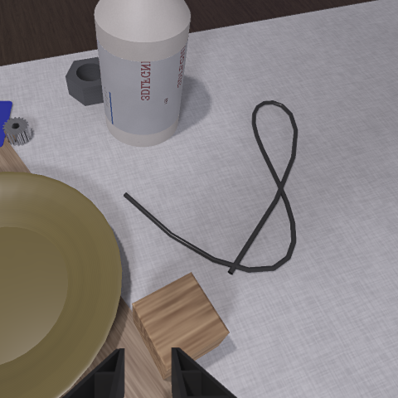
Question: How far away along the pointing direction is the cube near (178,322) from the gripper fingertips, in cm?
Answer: Close to 5.6 cm.

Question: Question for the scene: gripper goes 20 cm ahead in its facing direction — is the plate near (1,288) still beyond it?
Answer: no

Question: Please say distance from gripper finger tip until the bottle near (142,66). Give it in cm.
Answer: Estimated at 18.4 cm.

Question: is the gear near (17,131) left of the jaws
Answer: yes

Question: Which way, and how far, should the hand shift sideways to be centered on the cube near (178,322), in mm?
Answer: About 16 mm to the right, I think.

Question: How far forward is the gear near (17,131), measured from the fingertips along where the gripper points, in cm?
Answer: 15.8 cm forward.

